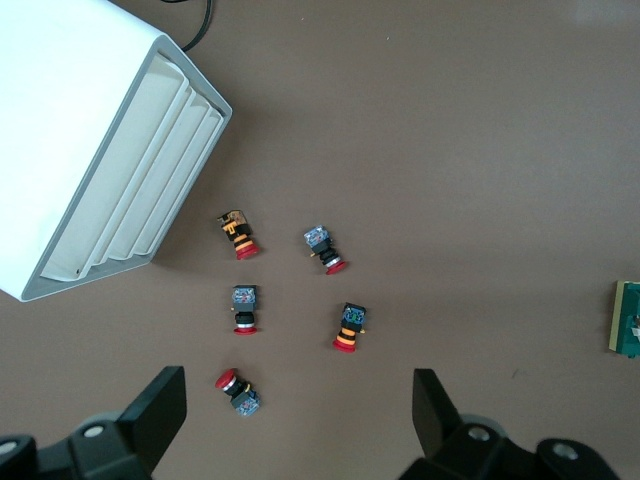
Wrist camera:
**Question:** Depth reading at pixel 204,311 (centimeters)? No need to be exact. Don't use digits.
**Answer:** sixty-five centimetres

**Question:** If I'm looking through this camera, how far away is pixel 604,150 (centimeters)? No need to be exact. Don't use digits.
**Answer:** sixty-four centimetres

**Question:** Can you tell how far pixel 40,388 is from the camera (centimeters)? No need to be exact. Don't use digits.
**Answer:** sixty-six centimetres

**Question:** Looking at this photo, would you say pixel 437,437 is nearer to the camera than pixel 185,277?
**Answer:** yes

